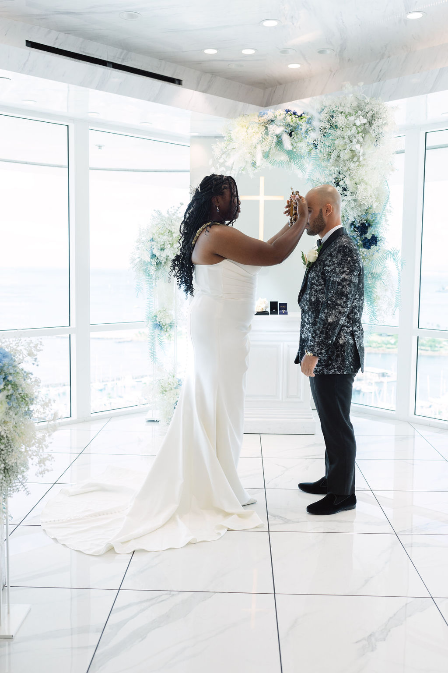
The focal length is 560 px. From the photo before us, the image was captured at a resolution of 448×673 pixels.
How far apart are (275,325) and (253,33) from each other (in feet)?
7.50

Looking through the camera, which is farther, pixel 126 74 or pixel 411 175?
pixel 411 175

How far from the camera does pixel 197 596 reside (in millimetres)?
2395

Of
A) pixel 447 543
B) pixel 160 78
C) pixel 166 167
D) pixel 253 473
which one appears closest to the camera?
pixel 447 543

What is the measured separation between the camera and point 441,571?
104 inches

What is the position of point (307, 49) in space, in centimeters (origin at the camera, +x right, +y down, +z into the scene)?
(66, -225, 441)

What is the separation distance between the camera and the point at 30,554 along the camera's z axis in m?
2.75

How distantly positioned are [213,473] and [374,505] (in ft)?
3.49

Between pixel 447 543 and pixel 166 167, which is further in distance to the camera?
pixel 166 167

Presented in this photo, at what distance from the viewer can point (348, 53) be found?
4500 mm

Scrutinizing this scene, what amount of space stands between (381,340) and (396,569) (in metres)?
3.44

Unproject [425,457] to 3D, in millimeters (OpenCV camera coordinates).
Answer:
(1584, 947, 4410)

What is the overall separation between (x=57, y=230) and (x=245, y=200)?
5.82ft

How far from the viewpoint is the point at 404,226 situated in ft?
18.1

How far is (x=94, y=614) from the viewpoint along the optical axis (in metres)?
2.26

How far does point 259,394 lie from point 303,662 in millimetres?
3077

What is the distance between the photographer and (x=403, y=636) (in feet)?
7.02

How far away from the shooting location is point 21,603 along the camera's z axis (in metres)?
2.34

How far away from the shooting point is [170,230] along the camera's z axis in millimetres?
4699

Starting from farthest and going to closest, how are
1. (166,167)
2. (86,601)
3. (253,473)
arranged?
(166,167) → (253,473) → (86,601)

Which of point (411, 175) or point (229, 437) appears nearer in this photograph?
point (229, 437)

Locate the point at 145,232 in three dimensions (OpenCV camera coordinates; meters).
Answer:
(-0.67, -0.88, 4.77)

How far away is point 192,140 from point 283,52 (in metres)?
1.32
